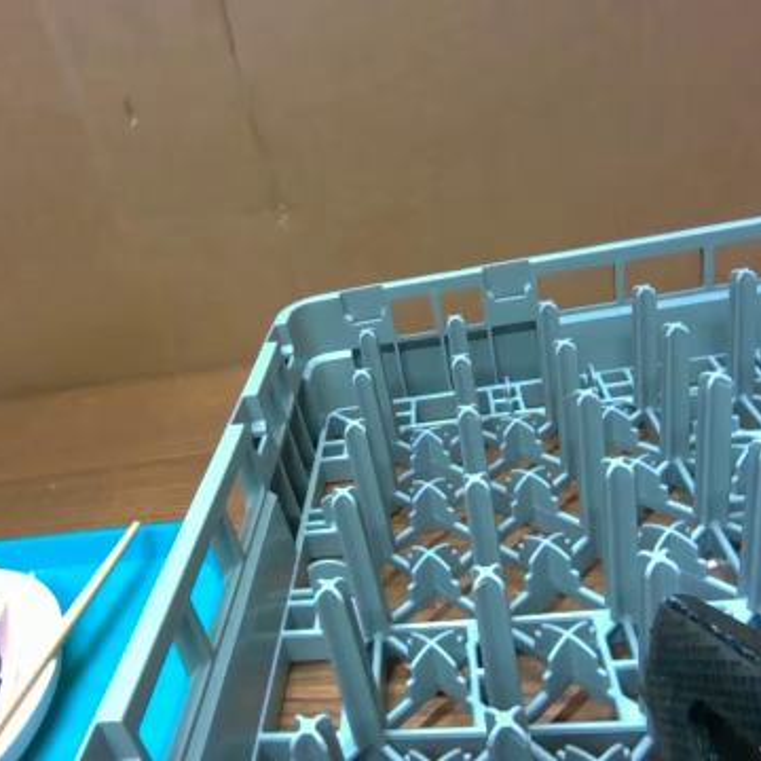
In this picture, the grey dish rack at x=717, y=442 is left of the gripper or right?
Right.
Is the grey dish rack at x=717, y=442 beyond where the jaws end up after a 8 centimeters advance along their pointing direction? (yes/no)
Yes.
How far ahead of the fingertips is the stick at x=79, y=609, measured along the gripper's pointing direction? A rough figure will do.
Approximately 19 centimeters.
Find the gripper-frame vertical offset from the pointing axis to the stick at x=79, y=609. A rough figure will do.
Down 18 centimeters.
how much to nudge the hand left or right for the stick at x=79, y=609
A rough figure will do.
Left 12 centimeters.
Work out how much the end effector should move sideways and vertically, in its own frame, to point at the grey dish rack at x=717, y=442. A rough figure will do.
Right 18 centimeters, down 8 centimeters.
